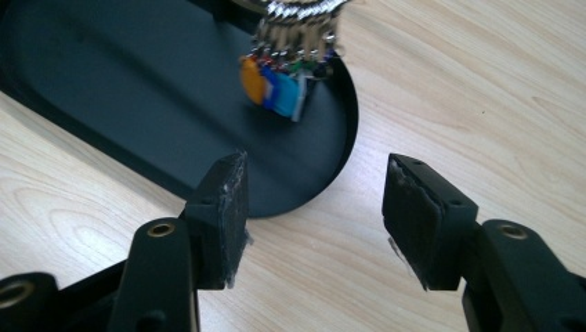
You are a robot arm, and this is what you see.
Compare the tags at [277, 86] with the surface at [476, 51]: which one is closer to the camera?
The closer one is the tags at [277, 86].
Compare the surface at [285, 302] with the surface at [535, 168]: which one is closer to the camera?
The closer one is the surface at [285, 302].
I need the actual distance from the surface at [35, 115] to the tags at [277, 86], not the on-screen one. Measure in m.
About 0.186 m, straight-line.
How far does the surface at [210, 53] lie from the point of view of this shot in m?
About 0.245 m.
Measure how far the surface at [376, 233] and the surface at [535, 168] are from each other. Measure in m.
About 0.151 m, straight-line.
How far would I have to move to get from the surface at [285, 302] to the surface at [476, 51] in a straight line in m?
~0.270 m
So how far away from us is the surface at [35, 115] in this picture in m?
Close to 0.224 m.
